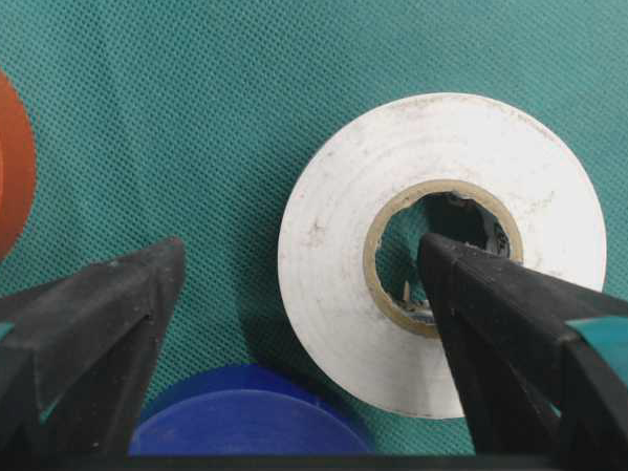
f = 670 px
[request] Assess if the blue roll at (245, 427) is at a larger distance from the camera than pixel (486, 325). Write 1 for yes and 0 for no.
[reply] 1
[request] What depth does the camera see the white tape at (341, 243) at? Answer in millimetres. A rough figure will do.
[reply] 150 millimeters
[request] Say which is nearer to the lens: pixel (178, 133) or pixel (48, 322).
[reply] pixel (48, 322)
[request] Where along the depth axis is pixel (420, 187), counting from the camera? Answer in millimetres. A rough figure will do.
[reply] 149 millimeters
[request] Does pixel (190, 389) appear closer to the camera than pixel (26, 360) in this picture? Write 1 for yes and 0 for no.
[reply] 0
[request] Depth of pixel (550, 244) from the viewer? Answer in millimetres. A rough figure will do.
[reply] 149 millimeters
